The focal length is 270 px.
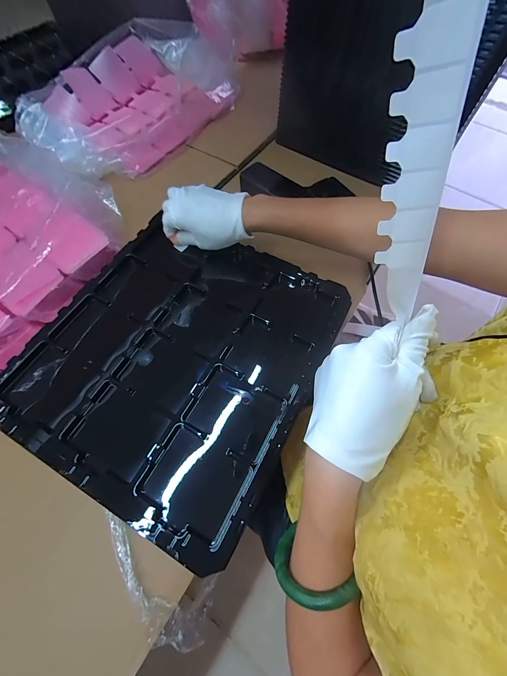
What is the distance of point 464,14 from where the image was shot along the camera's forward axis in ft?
0.352

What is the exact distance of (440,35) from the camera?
114 mm

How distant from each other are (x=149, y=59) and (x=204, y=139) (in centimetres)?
30.2

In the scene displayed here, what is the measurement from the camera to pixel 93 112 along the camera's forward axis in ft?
2.046

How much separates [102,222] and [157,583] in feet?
1.576

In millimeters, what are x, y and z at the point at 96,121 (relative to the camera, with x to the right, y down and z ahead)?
(-361, -499, 631)

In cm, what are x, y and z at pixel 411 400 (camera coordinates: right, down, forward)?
(11.4, 4.5, 19.9)

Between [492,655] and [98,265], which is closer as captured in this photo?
[492,655]

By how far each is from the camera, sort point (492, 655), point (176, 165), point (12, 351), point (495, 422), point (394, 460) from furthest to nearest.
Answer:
point (176, 165) → point (12, 351) → point (394, 460) → point (495, 422) → point (492, 655)

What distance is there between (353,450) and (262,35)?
3.132ft

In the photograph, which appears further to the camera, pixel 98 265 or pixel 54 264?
pixel 98 265

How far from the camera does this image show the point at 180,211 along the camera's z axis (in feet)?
1.243

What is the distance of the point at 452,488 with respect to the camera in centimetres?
18.4

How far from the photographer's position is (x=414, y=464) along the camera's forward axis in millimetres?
213

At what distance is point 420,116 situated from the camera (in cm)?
13.4

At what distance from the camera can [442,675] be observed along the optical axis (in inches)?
5.13

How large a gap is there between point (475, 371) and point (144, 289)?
47.5 cm

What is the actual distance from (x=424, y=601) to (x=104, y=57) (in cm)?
102.7

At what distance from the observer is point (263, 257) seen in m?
0.418

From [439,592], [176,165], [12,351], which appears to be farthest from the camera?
[176,165]

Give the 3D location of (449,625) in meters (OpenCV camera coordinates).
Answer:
(0.103, 0.151, 0.144)

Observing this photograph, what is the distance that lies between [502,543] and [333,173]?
653 mm

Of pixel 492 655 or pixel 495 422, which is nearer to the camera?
pixel 492 655
